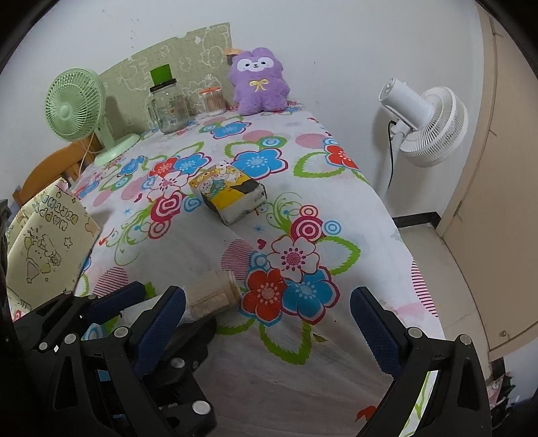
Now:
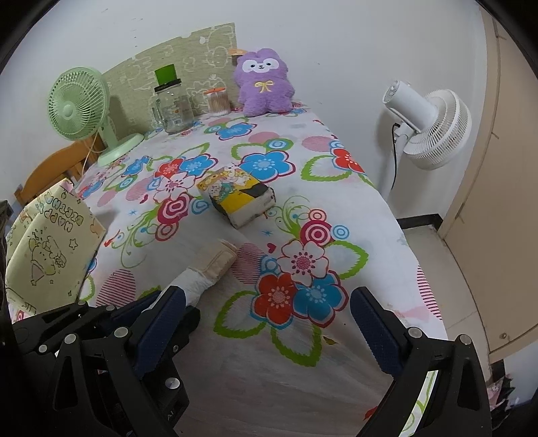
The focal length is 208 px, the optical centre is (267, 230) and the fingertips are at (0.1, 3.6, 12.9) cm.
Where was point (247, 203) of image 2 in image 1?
[237, 199]
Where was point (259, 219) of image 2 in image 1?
[250, 215]
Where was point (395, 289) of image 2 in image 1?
[388, 285]
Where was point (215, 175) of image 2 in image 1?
[206, 173]
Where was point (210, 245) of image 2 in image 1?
[201, 242]
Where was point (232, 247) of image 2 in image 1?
[223, 244]
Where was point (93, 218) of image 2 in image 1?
[88, 217]
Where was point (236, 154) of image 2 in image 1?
[229, 152]
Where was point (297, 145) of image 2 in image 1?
[290, 142]
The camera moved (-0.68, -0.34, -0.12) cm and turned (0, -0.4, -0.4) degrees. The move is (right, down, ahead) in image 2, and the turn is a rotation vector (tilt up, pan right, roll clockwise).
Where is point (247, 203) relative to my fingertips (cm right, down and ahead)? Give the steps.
Same point in image 1: (237, 199)
Lens distortion: small
With the camera's turn undone = (237, 199) rotated by (0, 0.4, 0.4) degrees = (239, 199)
Parallax in x = 239 - 247 = -8 px, too small to triangulate
Estimated depth ≈ 18.2 cm
Right of the camera = (x - centre x) * depth / focal length = (247 - 267) * 18.2 / 208 = -1.8 cm
Down from the camera = (y - centre y) * depth / focal length = (203 - 230) * 18.2 / 208 = -2.4 cm
Offset = (right, down, depth) - fingertips = (-1.8, -2.4, 18.2) - (0.1, 3.6, 12.9) = (-1.9, -6.0, 5.3) cm
Would closing now pinch that exact spot? no
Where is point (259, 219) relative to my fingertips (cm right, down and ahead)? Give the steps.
Same point in image 1: (250, 215)
Lens distortion: small
With the camera's turn undone = (250, 215) rotated by (0, 0.4, 0.4) degrees = (252, 215)
Parallax in x = 252 - 259 = -7 px, too small to triangulate
Estimated depth ≈ 19.9 cm
Right of the camera = (x - centre x) * depth / focal length = (259 - 267) * 19.9 / 208 = -0.8 cm
Down from the camera = (y - centre y) * depth / focal length = (219 - 230) * 19.9 / 208 = -1.1 cm
Offset = (right, down, depth) - fingertips = (-0.8, -1.1, 19.9) - (0.1, 3.6, 12.9) = (-0.9, -4.7, 7.0) cm
Would closing now pinch that exact spot? no
